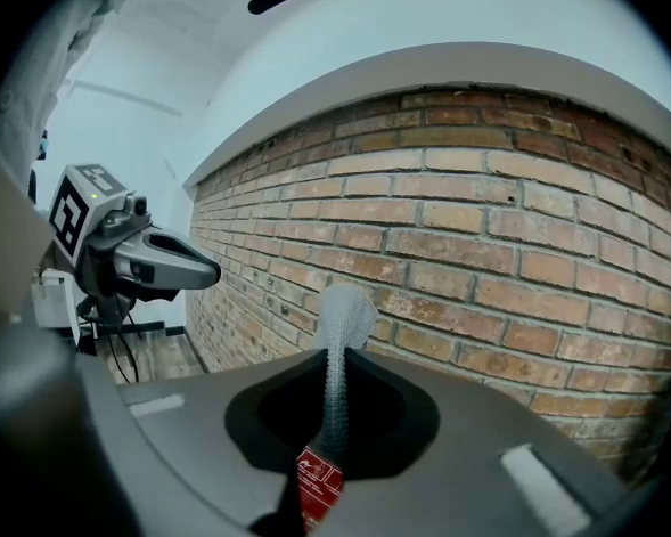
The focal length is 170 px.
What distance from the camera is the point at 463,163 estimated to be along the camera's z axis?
245 mm

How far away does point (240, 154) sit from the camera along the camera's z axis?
745mm

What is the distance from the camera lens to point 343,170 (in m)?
0.391

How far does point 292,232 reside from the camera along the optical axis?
0.483m

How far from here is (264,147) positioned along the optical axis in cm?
60.8

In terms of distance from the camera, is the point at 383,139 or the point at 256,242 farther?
the point at 256,242

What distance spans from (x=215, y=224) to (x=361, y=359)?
1087mm

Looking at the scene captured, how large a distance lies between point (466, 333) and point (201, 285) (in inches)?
15.29

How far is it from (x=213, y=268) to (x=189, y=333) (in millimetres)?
1742

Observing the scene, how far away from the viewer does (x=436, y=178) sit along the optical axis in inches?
10.81

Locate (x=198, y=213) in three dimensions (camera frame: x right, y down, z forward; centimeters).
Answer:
(-109.2, -43.2, 113.8)

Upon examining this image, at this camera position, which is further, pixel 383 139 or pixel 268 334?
pixel 268 334

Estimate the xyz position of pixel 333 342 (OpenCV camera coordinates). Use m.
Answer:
(-0.002, 0.044, 0.098)

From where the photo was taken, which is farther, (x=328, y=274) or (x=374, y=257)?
(x=328, y=274)

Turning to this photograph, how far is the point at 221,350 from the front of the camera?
792 mm

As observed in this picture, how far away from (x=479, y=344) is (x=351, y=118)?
599mm

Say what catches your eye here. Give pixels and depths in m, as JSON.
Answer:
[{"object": "grey woven cloth", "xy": [343, 323], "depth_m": 0.105}]

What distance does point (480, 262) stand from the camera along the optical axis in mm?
236
